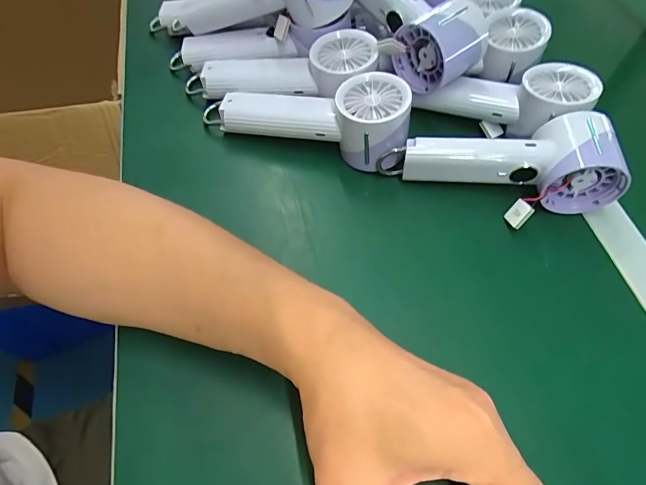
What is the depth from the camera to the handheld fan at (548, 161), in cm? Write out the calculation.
Edge pixels: (380, 172), (616, 134)
Physical size across the view ≈ 19.9 cm
Apparent size = √((616 − 380)² + (172 − 134)²) = 239 px
Focal length ≈ 400 px
Distance from the camera = focal length × physical size ÷ apparent size = 400 × 19.9 ÷ 239 = 33.3 cm
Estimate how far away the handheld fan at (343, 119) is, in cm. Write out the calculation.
Edge pixels: (227, 93), (405, 143)
Physical size across the view ≈ 17.3 cm
Apparent size = √((405 − 227)² + (143 − 93)²) = 185 px
Distance from the camera = focal length × physical size ÷ apparent size = 400 × 17.3 ÷ 185 = 37.4 cm
